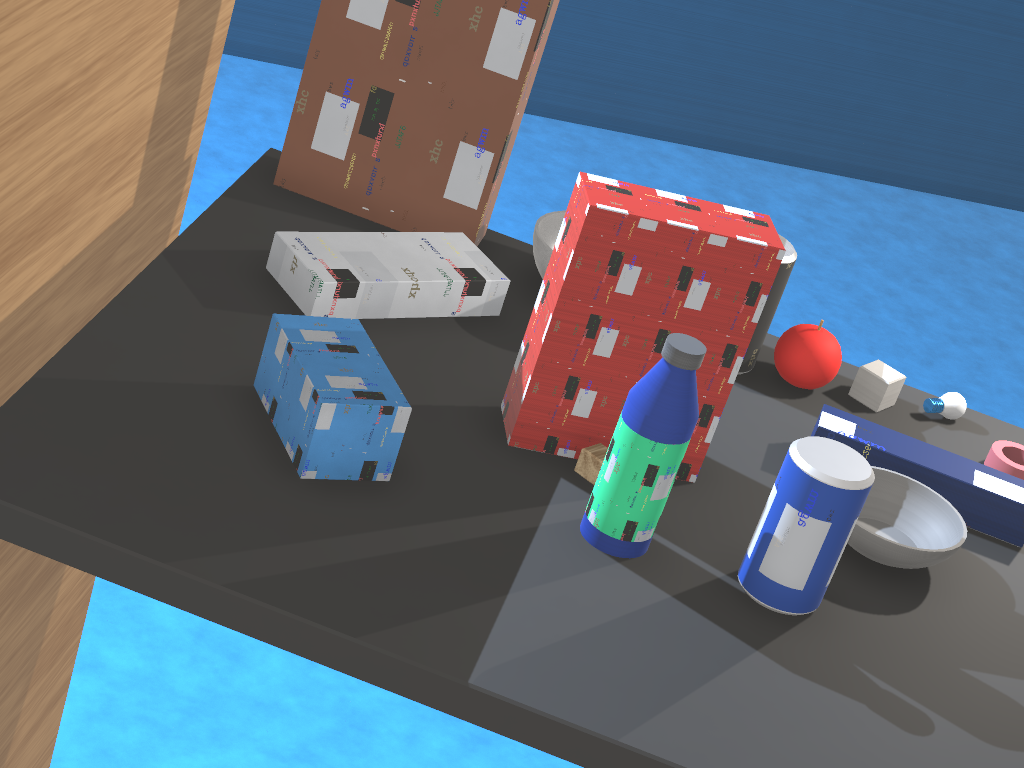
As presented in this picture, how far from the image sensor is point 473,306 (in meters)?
1.864

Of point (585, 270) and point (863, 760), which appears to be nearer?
point (863, 760)

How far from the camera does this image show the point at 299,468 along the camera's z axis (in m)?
1.565

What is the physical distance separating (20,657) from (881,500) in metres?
0.898

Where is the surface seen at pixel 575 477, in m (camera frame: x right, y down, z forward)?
(0.050, 0.073, 1.681)

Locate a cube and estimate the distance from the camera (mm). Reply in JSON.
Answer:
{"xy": [877, 385], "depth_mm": 1932}

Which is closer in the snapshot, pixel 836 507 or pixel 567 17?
pixel 836 507

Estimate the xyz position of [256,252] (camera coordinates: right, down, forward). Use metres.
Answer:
(-0.221, -0.114, 1.857)

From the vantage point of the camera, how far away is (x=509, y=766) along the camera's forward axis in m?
2.883

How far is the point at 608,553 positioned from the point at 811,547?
0.151 metres

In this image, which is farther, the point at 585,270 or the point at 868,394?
the point at 868,394

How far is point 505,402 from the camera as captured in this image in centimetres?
173.1

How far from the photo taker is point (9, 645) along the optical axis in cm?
208.3

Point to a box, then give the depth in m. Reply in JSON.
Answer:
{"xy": [938, 470], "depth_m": 1.787}

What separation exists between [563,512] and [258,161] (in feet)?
1.871

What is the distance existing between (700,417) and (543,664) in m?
0.322

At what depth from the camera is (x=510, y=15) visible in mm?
1868

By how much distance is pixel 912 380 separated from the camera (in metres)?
4.337

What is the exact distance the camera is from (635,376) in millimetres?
1672
